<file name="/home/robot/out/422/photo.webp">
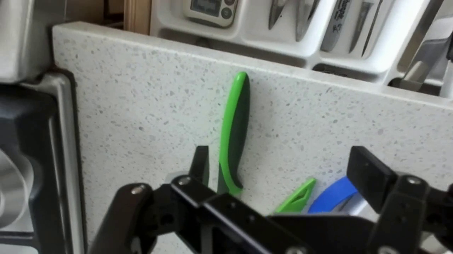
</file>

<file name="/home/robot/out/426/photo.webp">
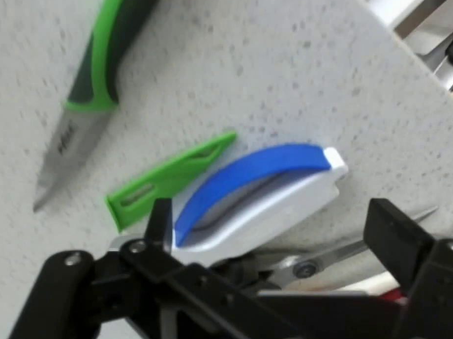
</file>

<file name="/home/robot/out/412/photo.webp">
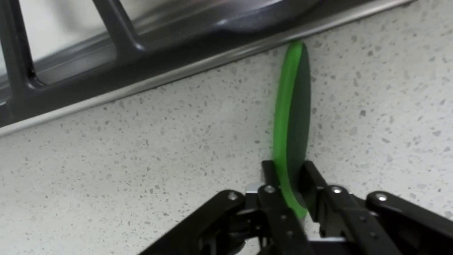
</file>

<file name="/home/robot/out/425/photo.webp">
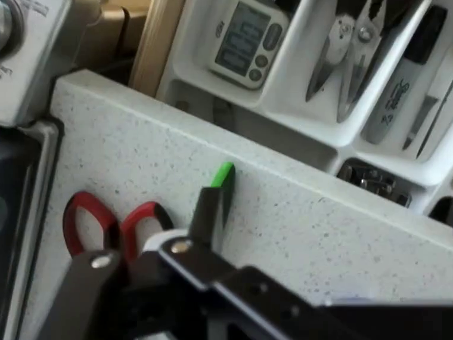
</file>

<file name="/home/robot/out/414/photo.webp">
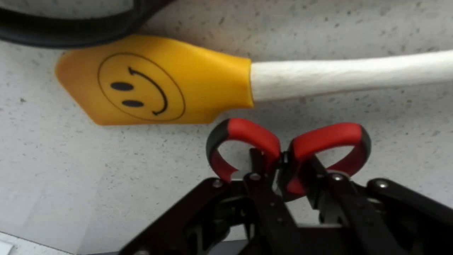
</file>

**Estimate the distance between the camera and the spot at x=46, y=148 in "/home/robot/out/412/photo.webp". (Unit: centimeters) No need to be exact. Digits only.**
20

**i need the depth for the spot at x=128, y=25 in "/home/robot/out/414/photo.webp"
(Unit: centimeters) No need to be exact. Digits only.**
11

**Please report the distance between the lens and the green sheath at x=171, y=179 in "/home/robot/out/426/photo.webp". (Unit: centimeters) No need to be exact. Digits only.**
22

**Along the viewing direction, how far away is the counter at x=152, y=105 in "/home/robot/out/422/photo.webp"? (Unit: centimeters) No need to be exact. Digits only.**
21

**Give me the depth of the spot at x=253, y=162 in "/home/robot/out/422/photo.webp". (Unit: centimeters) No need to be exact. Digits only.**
23

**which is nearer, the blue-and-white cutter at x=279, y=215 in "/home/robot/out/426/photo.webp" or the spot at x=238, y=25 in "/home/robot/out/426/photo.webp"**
spot at x=238, y=25 in "/home/robot/out/426/photo.webp"

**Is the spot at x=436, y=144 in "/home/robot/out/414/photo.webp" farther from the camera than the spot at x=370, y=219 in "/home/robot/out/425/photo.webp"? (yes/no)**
no

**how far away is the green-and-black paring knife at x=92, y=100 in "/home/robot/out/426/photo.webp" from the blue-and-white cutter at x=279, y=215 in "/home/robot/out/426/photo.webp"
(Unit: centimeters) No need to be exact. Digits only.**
13

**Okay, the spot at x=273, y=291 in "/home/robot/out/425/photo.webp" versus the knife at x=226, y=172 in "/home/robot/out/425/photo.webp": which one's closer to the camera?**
spot at x=273, y=291 in "/home/robot/out/425/photo.webp"

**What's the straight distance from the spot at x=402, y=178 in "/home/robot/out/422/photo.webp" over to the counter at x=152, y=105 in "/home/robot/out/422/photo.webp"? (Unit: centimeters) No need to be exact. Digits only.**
17

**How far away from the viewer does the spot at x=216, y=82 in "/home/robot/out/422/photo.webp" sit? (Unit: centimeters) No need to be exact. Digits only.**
20

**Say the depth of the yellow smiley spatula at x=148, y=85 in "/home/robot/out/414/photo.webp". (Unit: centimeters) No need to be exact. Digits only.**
14

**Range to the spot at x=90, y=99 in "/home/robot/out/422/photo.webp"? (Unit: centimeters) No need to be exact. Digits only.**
21

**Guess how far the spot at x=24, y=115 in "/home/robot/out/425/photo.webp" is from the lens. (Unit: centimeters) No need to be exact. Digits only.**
31

